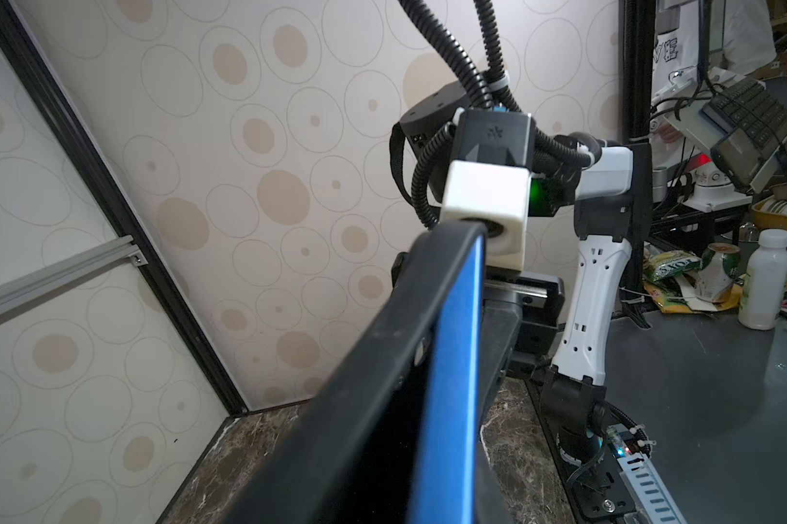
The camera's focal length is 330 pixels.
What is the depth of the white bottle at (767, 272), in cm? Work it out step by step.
True span ≈ 18.6 cm
Edge pixels: (753, 328), (778, 229)
Span in the image = √((778 − 753)² + (328 − 229)²) = 102 px
Distance from the camera = focal length × true span ÷ span in the image = 330 × 18.6 ÷ 102 = 60.2 cm
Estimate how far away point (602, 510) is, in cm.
8.3
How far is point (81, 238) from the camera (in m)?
0.59
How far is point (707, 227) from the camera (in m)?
1.10
